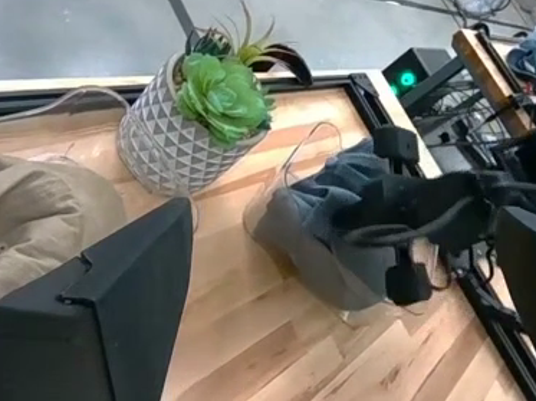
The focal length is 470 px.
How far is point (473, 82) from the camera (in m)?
2.18
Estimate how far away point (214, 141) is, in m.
0.48
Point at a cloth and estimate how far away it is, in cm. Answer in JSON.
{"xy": [342, 268], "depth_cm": 58.2}
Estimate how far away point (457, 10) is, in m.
5.07
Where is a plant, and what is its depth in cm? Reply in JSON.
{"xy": [224, 102], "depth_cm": 47.4}
